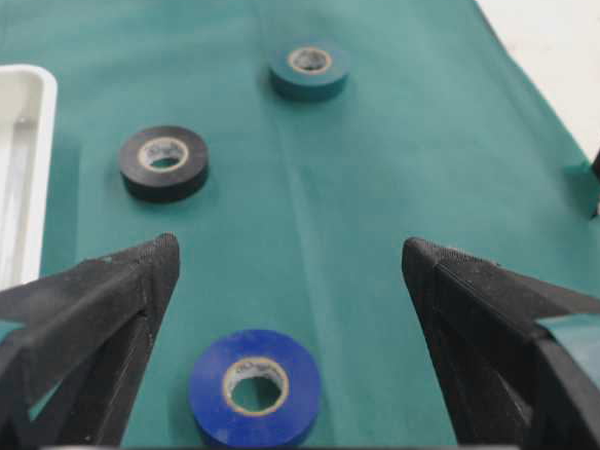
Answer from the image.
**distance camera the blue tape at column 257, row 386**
Roughly 386 millimeters.

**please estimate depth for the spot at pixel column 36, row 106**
Roughly 520 millimeters.

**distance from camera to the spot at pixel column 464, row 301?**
Roughly 124 millimeters.

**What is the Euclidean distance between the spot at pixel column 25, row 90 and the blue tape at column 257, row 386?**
Roughly 310 millimeters.

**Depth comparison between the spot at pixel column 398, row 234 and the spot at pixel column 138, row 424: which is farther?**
The spot at pixel column 398, row 234.

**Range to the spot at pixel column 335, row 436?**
Roughly 370 millimeters.

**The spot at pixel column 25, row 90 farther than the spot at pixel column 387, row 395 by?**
Roughly 128 millimeters.

